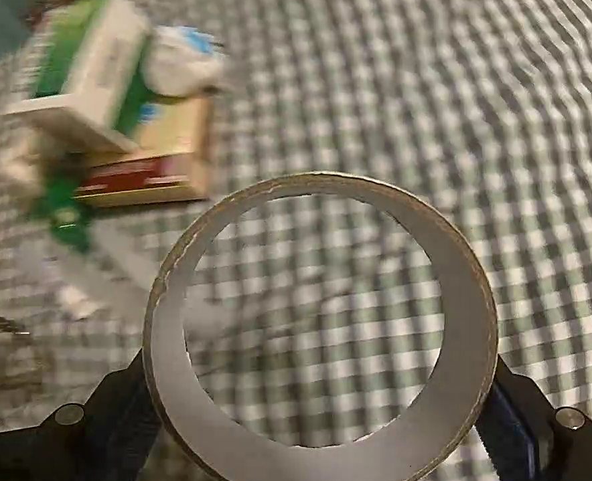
Where along the depth axis is the surface at column 167, row 66, counting from the camera? Round it. Answer: 11 inches.
Work out how far the surface at column 481, row 29 is from the camera's viewpoint. Round it. Answer: 11 inches.
How far apart, point to point, are the surface at column 409, row 325 and the surface at column 469, row 463? Round it. Answer: 4 inches.
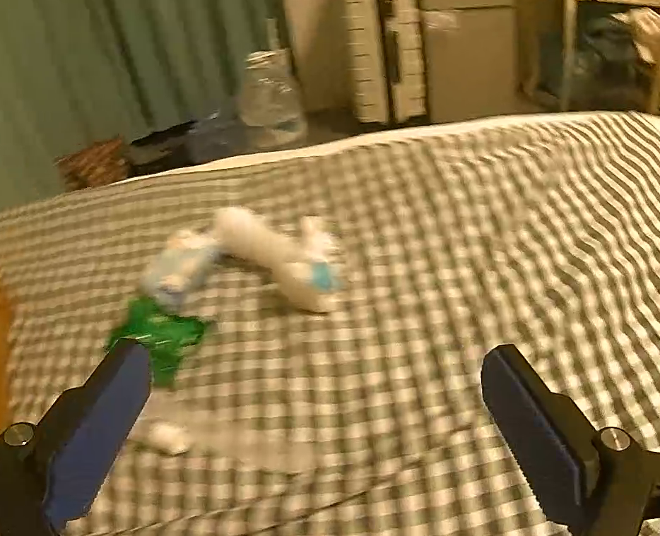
Where along the depth axis is the surface at column 303, row 489, counting from the camera? Round it. Answer: 9 inches.
Work out how far the surface at column 230, row 480 is from the camera's viewpoint. Round it. Answer: 10 inches.
How far apart, point to point, are the surface at column 25, row 162 and the surface at column 22, row 54? Round it. Answer: 16 inches.
